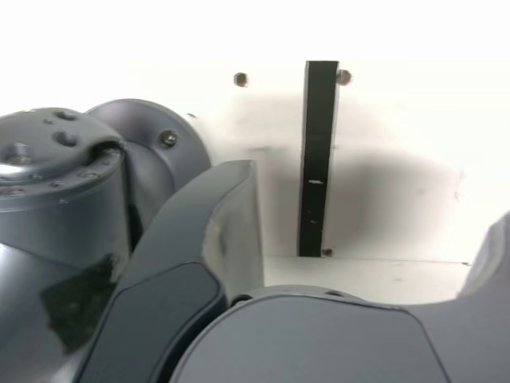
Find the narrow black strip. Give the pixel, then the depth in centimeters. -> (319, 160), 21.8 centimetres
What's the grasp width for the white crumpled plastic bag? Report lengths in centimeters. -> The camera can't see the white crumpled plastic bag from here.
